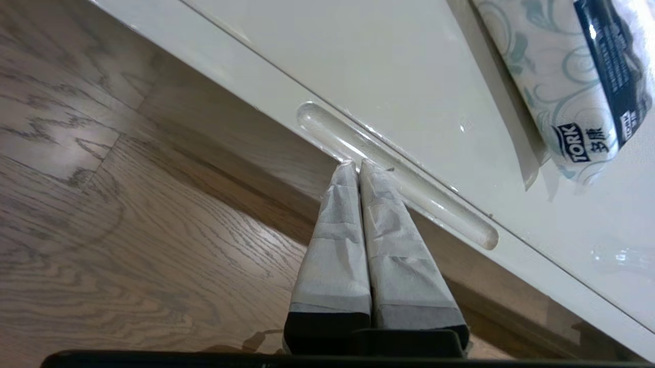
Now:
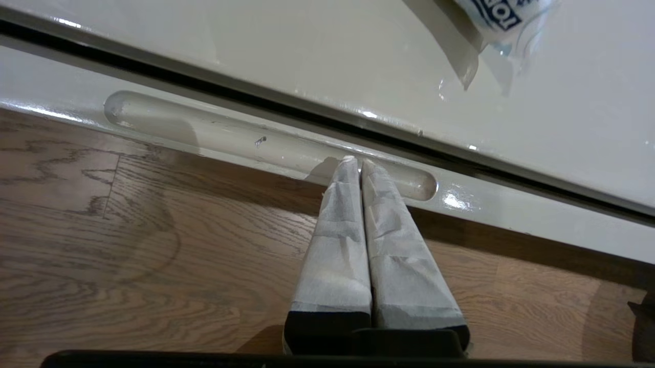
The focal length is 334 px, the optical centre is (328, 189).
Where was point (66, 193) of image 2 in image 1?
[52, 157]
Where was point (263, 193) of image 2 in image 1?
[250, 210]
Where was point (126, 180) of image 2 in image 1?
[119, 161]
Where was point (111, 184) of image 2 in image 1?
[103, 160]
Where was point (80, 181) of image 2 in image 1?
[71, 149]
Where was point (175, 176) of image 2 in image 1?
[170, 170]
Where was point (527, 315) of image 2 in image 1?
out of view
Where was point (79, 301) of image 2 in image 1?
[25, 272]
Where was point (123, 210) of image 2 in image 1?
[106, 189]
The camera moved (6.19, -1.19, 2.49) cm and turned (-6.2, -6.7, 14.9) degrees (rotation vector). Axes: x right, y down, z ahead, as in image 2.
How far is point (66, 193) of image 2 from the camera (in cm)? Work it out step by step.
In image 1: (52, 157)
Lens distortion: small
Corrected for the turn = (52, 157) rotated by (6.2, 6.7, -14.9) degrees = (107, 187)
Shift in x = 107 − 66 = 41 px
Pixels from centre = 107 − 328 = -221 px
Depth = (focal length × move right − pixels from centre × move ahead) ÷ shift = (334 × 6.19 − (-221) × 2.49) ÷ 41 = (2067.46 − (-550.29)) ÷ 41 = 2617.75 ÷ 41 = 63.8 cm
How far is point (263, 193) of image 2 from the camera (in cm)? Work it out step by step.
In image 1: (250, 210)
Lens distortion: small
Corrected for the turn = (250, 210) rotated by (6.2, 6.7, -14.9) degrees = (293, 188)
Shift in x = 293 − 263 = 30 px
Pixels from centre = 293 − 328 = -35 px
Depth = (focal length × move right − pixels from centre × move ahead) ÷ shift = (334 × 6.19 − (-35) × 2.49) ÷ 30 = (2067.46 − (-87.15)) ÷ 30 = 2154.61 ÷ 30 = 71.8 cm
